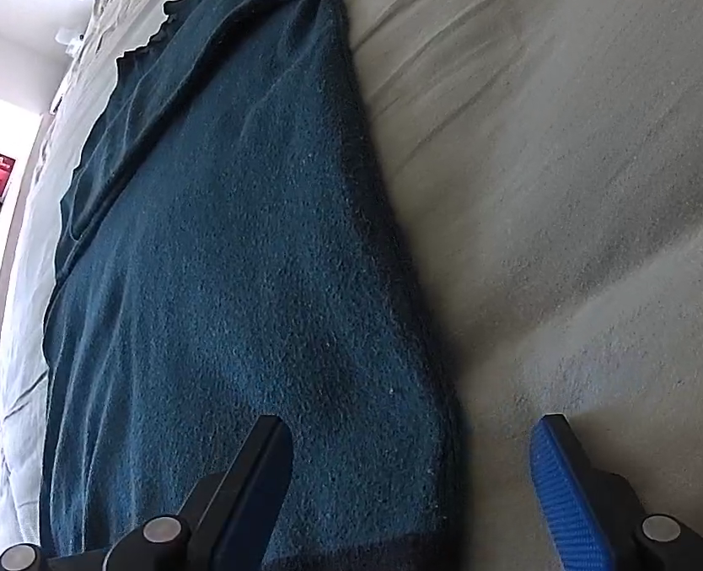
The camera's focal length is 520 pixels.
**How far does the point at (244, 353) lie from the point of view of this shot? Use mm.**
234

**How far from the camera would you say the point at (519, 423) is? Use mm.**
136

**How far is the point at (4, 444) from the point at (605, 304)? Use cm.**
87.1

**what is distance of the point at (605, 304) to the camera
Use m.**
0.127

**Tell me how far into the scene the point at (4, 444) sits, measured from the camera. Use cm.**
67.4

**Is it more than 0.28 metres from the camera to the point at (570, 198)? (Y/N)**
N.

